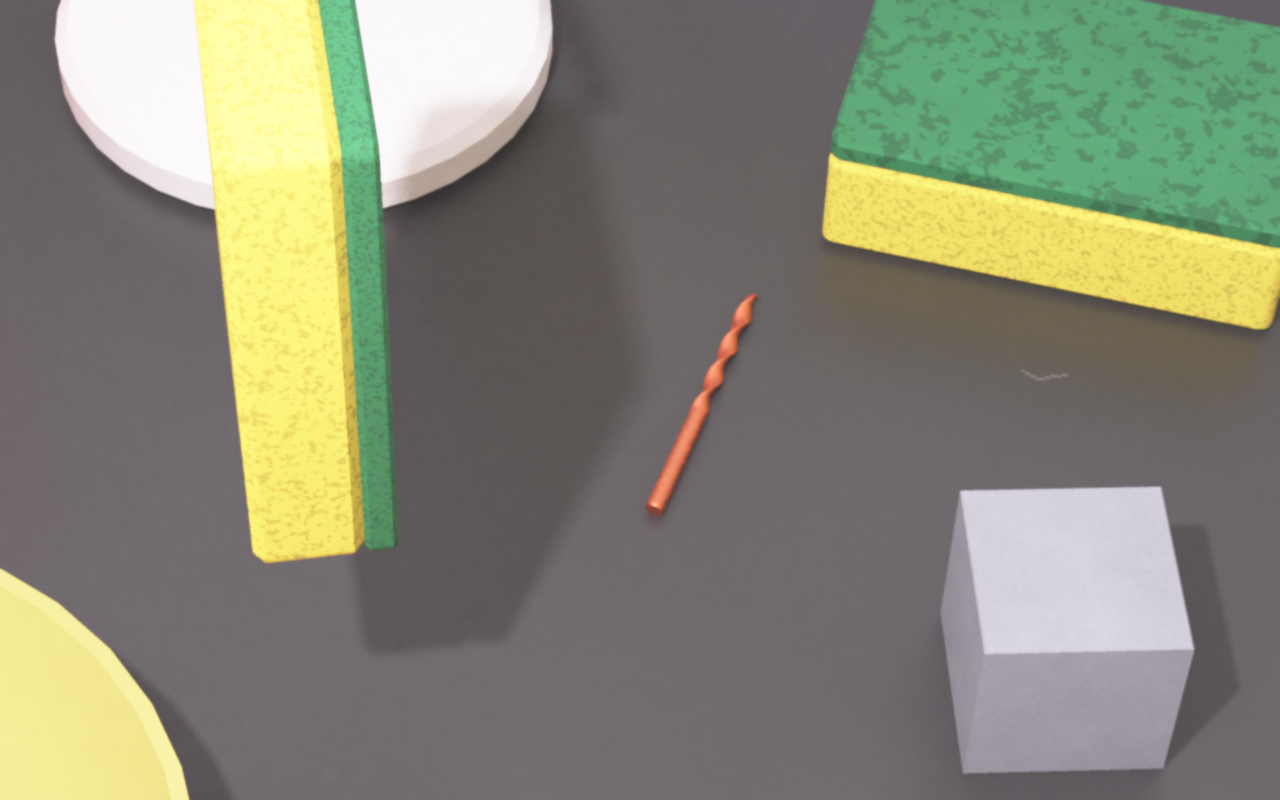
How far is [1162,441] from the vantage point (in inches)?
27.36

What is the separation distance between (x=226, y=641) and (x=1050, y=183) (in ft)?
0.680

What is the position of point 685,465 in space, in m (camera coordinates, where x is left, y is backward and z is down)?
(-0.010, -0.687, 0.014)

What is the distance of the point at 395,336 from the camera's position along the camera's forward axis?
0.710m

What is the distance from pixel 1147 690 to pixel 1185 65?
176mm

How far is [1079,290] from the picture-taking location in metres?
0.721

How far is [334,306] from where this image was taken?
1.670ft

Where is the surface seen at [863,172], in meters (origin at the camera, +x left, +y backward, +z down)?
(-0.050, -0.712, -0.051)

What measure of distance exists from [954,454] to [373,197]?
9.12 inches

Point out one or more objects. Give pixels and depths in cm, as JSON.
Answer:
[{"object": "cube", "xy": [1064, 629], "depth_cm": 60.9}]

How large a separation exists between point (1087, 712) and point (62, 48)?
0.978 feet

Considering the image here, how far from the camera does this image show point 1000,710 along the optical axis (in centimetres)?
61.9

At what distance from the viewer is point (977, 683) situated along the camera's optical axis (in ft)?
2.014

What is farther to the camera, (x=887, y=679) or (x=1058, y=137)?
(x=1058, y=137)

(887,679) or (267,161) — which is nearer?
(267,161)

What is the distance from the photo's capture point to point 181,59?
0.747 m

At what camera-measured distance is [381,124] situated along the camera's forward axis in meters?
0.735

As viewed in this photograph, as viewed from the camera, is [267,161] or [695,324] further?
[695,324]
